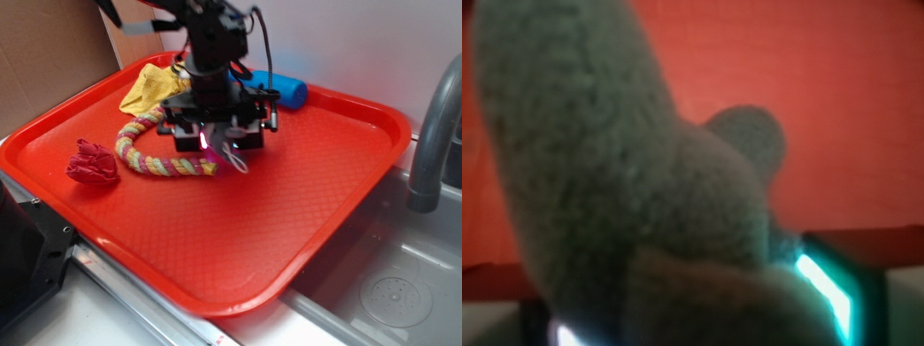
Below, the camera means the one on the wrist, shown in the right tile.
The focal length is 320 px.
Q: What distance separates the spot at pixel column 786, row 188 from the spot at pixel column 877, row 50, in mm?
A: approx. 51 millimetres
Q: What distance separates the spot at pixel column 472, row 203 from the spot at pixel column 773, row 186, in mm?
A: approx. 77 millimetres
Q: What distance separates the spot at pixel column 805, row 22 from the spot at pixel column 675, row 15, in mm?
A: approx. 38 millimetres
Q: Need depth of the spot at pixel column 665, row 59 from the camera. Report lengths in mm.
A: approx. 87 millimetres
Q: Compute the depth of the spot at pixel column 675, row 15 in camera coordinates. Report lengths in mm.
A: approx. 90 millimetres
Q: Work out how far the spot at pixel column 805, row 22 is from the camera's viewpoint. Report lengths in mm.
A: approx. 91 millimetres
